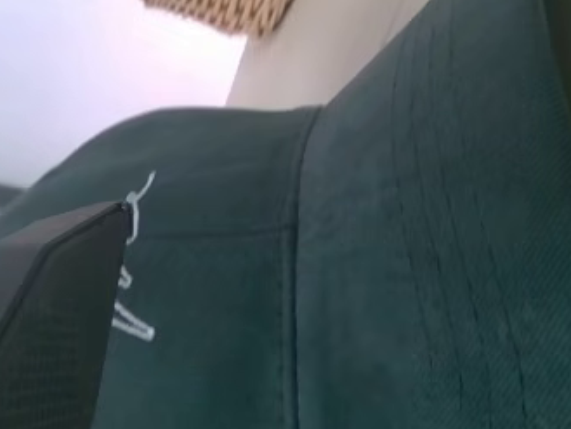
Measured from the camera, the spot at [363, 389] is 4.8 inches away.
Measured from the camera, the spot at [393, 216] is 4.8 inches away.
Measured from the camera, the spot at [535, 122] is 3.8 inches away.
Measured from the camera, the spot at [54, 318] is 3.1 inches away.
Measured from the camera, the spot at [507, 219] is 3.9 inches away.
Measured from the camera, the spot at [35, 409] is 2.9 inches away.
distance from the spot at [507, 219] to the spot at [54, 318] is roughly 2.4 inches
